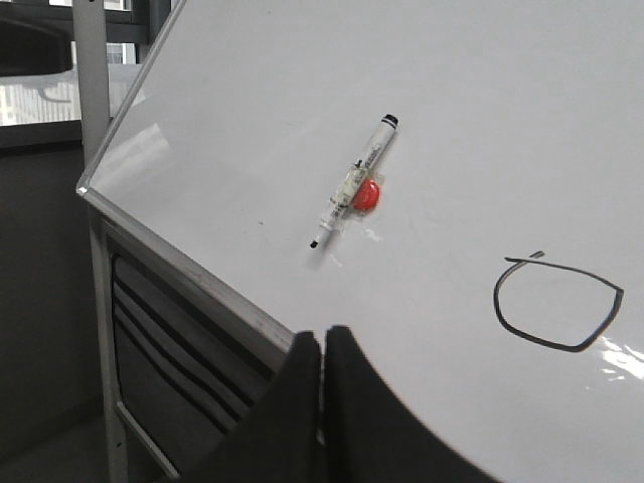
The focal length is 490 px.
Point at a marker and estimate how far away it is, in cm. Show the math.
Pixel: (340, 200)
Endpoints: (311, 247), (395, 116)
Span in pixels = sqrt((395 - 311)^2 + (247 - 116)^2) = 156 px
True span ≈ 14.0 cm
Distance from the camera = focal length * true span / span in pixels = 490 * 14.0 / 156 = 44.0 cm
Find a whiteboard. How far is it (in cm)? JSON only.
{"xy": [513, 156], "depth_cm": 38.4}
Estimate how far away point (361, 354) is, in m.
0.097
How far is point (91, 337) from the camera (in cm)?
117.7
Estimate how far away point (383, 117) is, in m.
0.448
